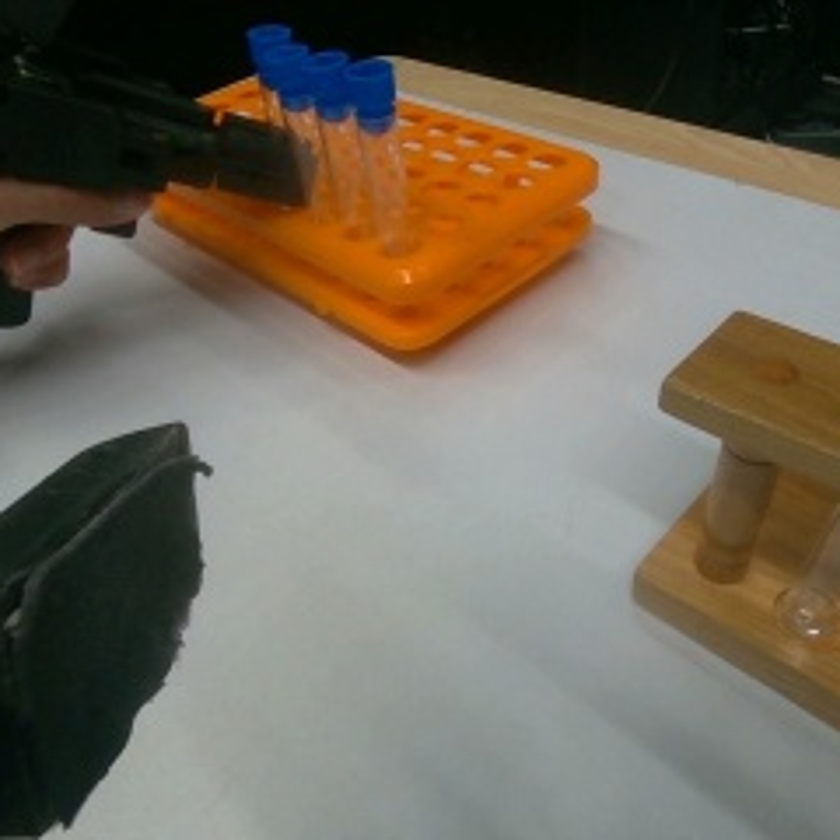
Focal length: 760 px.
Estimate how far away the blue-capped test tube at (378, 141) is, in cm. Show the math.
Real size ≈ 6.7 cm
Edge pixels: (368, 60), (392, 254)
Size in the image = √((392 − 368)² + (254 − 60)²) = 195 px
Distance from the camera = focal length × real size ÷ size in the image = 760 × 6.7 ÷ 195 = 26.1 cm
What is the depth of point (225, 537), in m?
0.257
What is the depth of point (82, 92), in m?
0.277
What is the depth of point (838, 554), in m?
0.174
